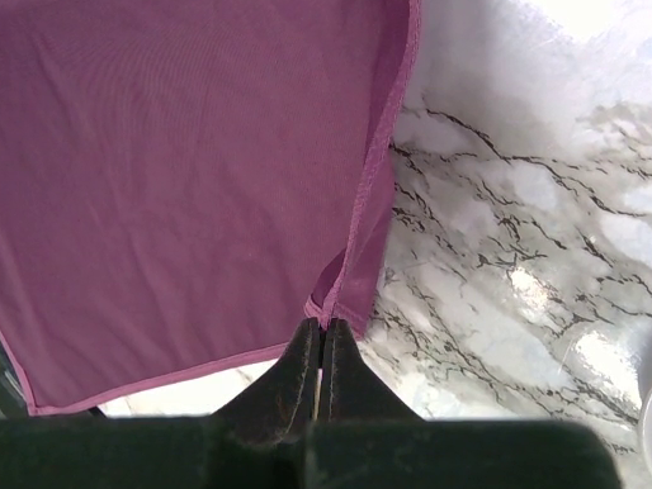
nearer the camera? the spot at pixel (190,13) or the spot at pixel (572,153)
the spot at pixel (572,153)
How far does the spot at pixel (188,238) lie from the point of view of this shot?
0.282 m
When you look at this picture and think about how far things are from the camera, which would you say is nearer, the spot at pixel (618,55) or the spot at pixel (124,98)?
the spot at pixel (618,55)
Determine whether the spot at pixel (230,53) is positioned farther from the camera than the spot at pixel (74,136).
no
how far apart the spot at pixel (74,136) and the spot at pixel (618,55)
0.288 m
